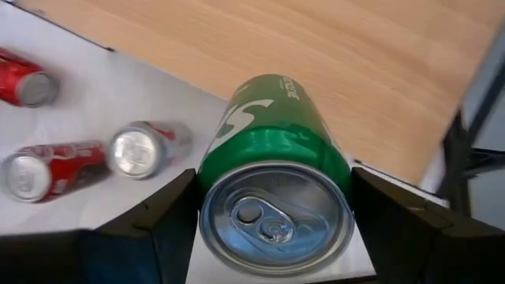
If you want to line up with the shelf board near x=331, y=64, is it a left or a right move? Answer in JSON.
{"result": "right"}

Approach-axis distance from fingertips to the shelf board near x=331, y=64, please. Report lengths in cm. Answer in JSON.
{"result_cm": 14.7}

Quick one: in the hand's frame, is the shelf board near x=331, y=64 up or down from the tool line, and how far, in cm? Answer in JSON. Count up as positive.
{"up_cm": 4.0}

